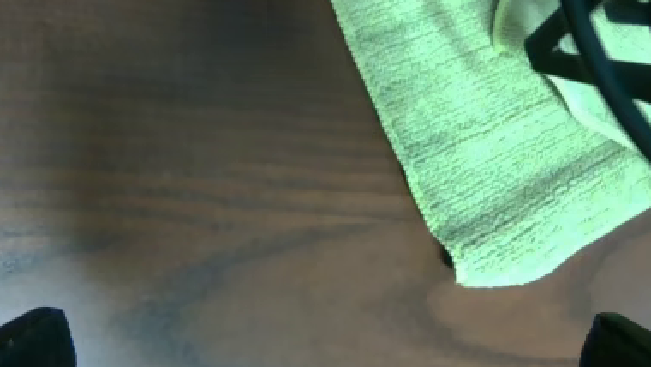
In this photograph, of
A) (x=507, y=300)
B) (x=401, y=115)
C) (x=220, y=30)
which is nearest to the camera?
(x=220, y=30)

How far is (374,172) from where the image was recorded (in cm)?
24.8

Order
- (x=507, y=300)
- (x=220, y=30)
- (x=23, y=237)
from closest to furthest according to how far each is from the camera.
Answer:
1. (x=23, y=237)
2. (x=220, y=30)
3. (x=507, y=300)

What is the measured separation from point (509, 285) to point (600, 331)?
189 mm

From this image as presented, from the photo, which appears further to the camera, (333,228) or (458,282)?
(458,282)

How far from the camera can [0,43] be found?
0.194 meters

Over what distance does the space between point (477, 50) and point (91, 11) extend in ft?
0.572

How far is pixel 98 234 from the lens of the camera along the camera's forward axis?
8.09 inches

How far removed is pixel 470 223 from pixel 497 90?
0.067 metres

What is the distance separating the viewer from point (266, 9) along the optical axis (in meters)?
0.231

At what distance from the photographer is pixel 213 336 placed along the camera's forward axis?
220mm

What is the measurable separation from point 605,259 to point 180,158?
22.5 cm

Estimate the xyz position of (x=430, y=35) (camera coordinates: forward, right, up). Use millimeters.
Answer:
(258, 50, 70)

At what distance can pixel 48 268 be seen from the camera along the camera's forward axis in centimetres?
19.9

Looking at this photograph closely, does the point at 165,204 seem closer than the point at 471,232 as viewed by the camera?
Yes

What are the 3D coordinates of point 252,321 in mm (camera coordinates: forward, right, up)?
(226, -29, -55)

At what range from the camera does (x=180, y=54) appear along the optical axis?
21.7 centimetres

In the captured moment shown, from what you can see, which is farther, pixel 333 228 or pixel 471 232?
pixel 471 232

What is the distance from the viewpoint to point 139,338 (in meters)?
0.210

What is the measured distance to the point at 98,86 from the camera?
20.6cm

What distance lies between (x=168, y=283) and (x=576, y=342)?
8.08 inches

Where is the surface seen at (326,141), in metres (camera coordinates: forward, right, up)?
(0.239, 0.000, 0.018)

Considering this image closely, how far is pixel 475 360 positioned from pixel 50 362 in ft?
0.701
